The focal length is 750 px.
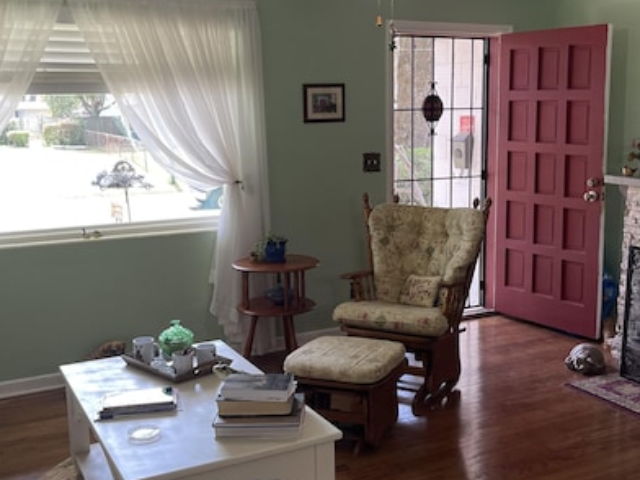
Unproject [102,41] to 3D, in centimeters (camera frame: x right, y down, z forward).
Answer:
(-120, -109, 419)

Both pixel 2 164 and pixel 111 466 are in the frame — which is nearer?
pixel 111 466

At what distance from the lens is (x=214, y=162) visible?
4530 millimetres

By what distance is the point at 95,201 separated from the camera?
178 inches

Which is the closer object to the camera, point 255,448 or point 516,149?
point 255,448

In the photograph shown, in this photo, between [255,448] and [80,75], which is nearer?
[255,448]

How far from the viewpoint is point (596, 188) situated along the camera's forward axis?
15.7ft

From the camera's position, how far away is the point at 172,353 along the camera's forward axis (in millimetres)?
3158

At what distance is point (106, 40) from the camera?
420 cm

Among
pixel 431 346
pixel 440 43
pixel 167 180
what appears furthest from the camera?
pixel 440 43

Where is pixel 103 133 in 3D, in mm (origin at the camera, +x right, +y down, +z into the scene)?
(-1253, -624, 4443)

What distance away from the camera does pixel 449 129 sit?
564cm

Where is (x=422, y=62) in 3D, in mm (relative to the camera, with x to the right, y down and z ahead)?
(750, -1302, 5470)

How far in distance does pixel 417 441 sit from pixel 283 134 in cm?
212

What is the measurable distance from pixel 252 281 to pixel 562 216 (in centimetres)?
214

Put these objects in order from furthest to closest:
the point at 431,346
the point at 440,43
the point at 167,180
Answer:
the point at 440,43
the point at 167,180
the point at 431,346

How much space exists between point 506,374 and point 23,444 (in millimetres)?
2607

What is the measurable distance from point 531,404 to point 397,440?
84 centimetres

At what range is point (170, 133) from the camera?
4421mm

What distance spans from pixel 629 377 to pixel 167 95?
10.2 feet

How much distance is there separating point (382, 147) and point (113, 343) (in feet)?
7.01

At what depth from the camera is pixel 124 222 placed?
454cm

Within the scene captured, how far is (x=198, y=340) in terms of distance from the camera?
4.68 meters
